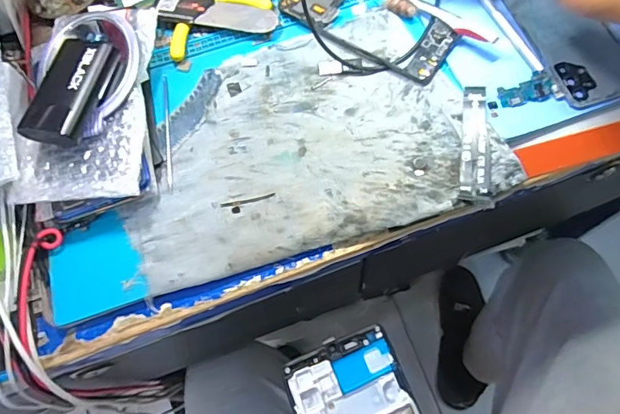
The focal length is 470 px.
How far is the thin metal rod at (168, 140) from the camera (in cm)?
39.2
